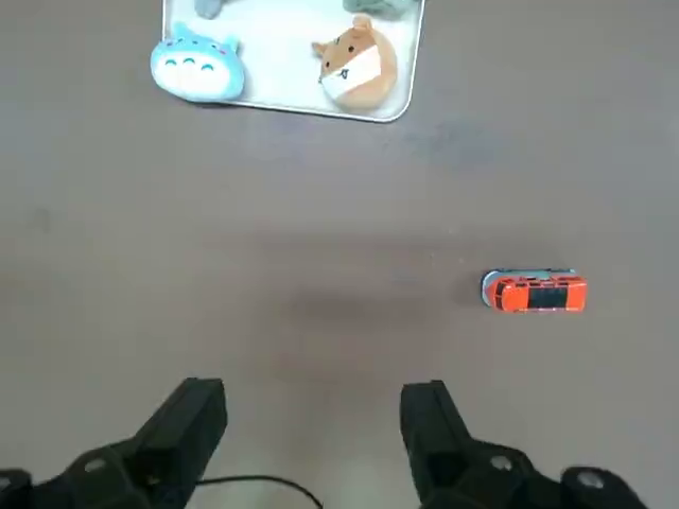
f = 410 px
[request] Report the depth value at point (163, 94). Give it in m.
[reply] Point (163, 94) sits about 0.507 metres away.
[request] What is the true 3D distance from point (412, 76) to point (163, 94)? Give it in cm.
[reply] 30.9 centimetres
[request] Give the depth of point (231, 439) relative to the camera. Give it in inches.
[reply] Roughly 24.2 inches.
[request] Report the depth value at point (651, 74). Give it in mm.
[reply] It's 506 millimetres away.
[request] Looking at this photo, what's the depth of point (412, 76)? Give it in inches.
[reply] It's about 19.8 inches away.
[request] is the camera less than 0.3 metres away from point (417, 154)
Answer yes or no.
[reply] No
